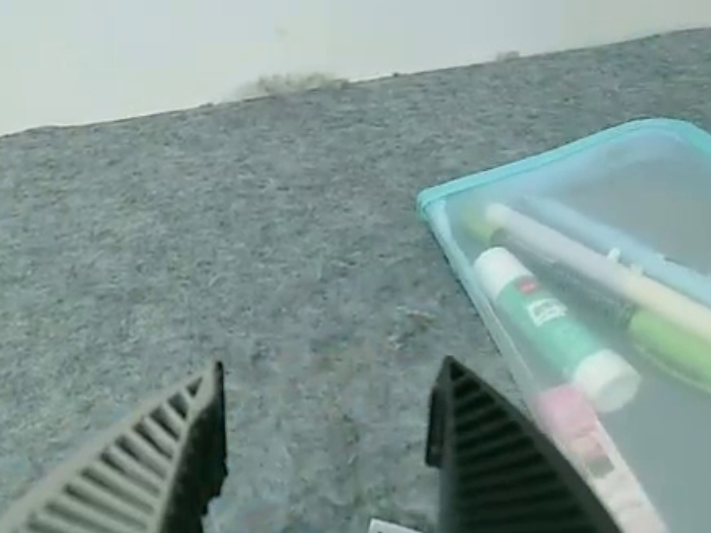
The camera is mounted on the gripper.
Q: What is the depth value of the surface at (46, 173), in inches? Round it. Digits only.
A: 16
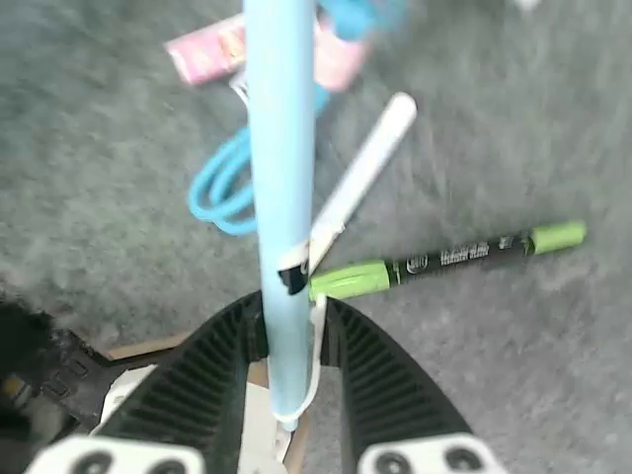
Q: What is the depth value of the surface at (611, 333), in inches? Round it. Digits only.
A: 10
